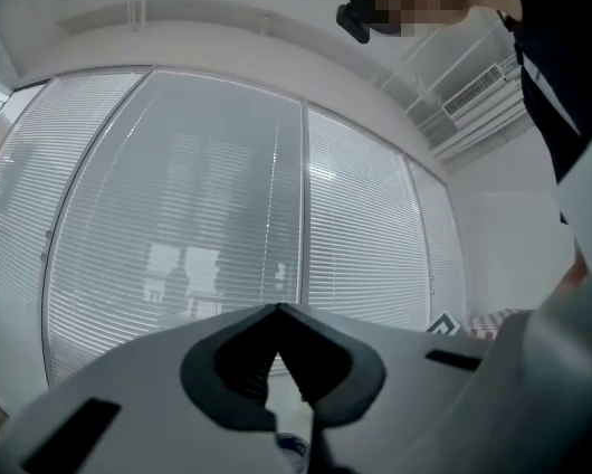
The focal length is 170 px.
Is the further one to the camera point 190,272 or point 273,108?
point 273,108

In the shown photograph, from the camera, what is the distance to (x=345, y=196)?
0.90 meters

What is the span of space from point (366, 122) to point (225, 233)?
1.44 meters

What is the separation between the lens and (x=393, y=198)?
3.652 ft

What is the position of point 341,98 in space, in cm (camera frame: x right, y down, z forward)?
(41.6, -115.5, 115.4)

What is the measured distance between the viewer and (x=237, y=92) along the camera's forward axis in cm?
75.4

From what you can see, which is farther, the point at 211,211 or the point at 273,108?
the point at 273,108

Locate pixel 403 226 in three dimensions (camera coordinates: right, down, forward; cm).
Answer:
(75.9, -6.4, 109.6)

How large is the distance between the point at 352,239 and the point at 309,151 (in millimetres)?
528

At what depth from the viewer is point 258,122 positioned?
2.512 feet

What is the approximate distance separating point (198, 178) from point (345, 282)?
2.623 ft

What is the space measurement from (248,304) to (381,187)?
1.08 metres

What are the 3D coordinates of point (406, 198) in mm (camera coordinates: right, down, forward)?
(868, -286, 1196)

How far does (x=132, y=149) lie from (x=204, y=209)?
457 mm

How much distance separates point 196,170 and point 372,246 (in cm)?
95.5

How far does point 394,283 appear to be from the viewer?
941mm

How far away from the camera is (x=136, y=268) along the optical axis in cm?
43.2

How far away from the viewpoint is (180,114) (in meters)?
0.59

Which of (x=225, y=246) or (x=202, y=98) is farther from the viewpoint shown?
(x=202, y=98)

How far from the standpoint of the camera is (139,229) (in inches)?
17.93

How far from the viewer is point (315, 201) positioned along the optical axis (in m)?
0.80
